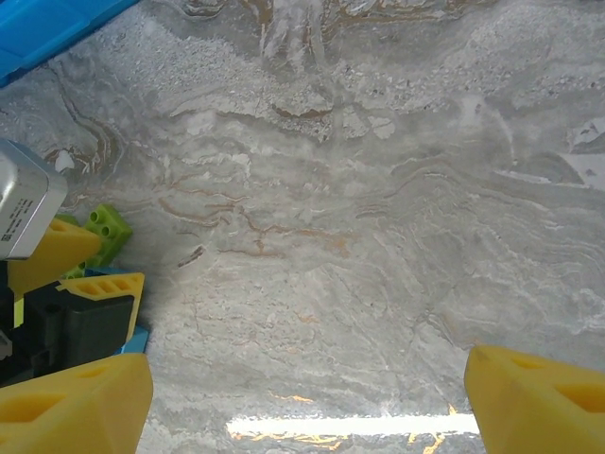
[request] What lateral offset do the fingertips have to make up to be aligned with the blue tray at [39, 28], in centimeters?
[reply] left: 18.9
[request] How far is the lime green brick at [106, 222] from the end effector fingertips, in centimeters?
[reply] 22.5
[request] How far must I push the gripper forward so the fingertips line up with the blue tray at [39, 28], in centimeters?
[reply] 22.9
